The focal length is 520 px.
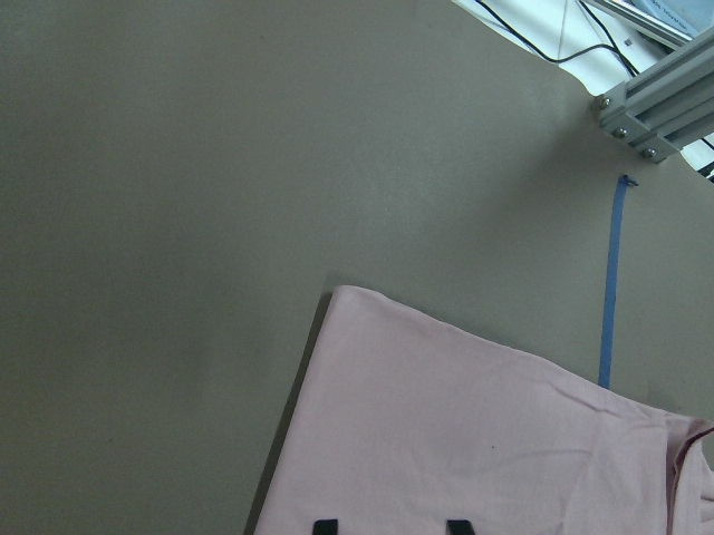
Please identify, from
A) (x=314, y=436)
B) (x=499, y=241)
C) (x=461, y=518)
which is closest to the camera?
(x=314, y=436)

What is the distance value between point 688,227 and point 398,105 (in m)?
0.27

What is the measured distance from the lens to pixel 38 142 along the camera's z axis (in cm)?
22.7

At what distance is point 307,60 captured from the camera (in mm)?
302

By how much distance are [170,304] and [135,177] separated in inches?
2.45

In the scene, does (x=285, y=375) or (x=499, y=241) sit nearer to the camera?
(x=285, y=375)

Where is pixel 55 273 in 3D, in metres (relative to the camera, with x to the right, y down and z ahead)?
(-0.126, 0.001, 0.216)

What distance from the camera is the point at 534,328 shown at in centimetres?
32.1

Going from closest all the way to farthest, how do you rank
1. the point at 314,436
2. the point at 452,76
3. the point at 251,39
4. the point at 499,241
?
the point at 314,436
the point at 251,39
the point at 499,241
the point at 452,76

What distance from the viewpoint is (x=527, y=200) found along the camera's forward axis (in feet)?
1.15

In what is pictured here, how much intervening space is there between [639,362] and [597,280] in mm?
63

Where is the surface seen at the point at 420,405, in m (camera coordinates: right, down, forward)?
(0.033, 0.071, 0.272)

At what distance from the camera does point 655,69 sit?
1.202 feet

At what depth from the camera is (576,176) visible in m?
0.38

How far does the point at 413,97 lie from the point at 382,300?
0.14m

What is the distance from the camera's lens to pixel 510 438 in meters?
0.29

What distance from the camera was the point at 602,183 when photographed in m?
0.39

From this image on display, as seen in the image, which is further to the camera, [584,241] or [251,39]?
[584,241]

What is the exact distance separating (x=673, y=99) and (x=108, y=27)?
36.1cm

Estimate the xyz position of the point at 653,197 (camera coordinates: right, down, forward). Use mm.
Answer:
(235, -58, 411)

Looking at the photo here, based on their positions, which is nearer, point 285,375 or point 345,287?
point 285,375

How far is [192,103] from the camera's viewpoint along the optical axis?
26.4 cm

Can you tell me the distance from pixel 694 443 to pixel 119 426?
0.36m
